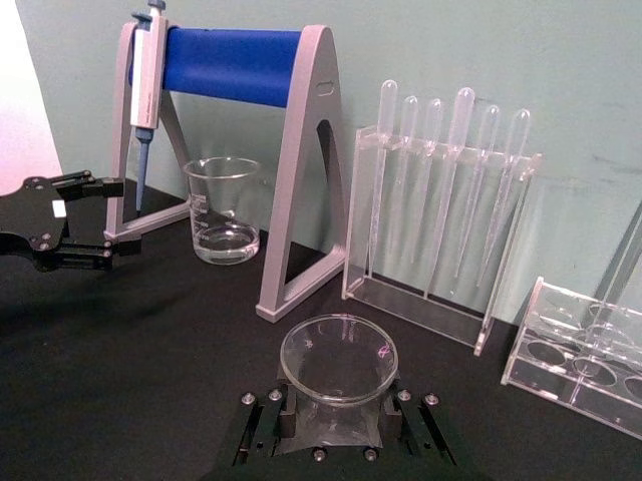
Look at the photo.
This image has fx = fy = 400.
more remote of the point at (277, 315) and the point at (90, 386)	point at (277, 315)
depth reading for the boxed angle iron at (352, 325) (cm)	Can't see any boxed angle iron
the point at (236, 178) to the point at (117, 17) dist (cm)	41.0
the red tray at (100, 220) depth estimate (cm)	No red tray in this image
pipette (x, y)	(147, 60)
